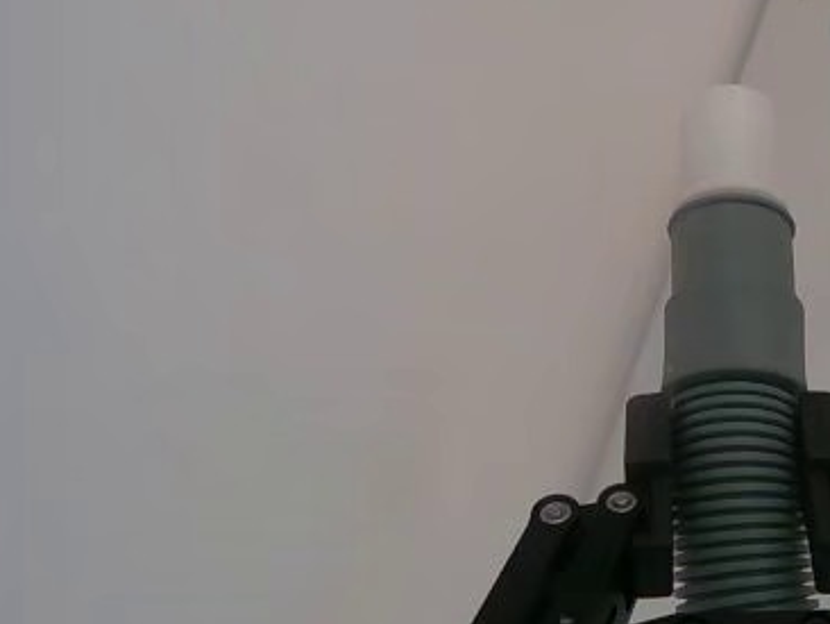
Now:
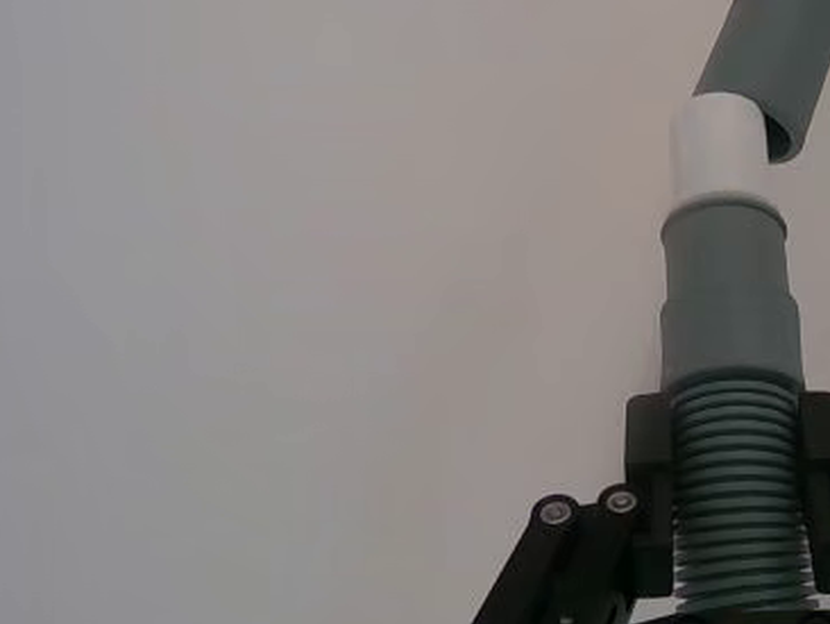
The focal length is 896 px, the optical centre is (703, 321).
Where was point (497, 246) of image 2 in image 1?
[471, 192]
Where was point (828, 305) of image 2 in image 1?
[810, 278]
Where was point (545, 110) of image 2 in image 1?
[530, 55]
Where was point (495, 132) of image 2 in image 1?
[476, 74]
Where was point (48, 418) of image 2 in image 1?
out of view
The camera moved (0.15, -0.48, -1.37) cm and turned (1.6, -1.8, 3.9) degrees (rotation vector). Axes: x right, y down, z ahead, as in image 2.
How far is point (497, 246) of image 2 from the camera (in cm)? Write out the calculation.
Match in image 1: (471, 192)
Lens distortion: small
Corrected for the turn = (471, 192) rotated by (-1.6, 1.8, -3.9) degrees = (494, 233)
Disparity in y = 233 − 246 = -13 px
Pixels from centre = 233 − 321 = -88 px
Depth = (focal length × move down − pixels from centre × move ahead) ÷ disparity = (896 × (-0.48) − (-88) × (-1.37)) ÷ (-13) = (-430.08 − 120.56) ÷ (-13) = -550.64 ÷ (-13) = 42.4 cm
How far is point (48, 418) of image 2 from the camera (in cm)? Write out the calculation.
Match in image 1: out of view, so can't triangulate
Estimated depth ≈ 33.7 cm
